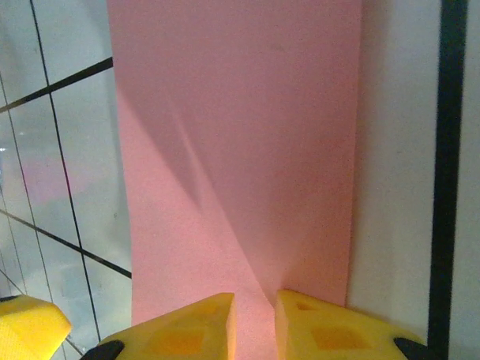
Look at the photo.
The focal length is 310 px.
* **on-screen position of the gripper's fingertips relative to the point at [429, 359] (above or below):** above
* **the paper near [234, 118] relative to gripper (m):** left: 0.006, up: 0.051, forward: 0.021
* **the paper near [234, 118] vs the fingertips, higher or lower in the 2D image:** higher
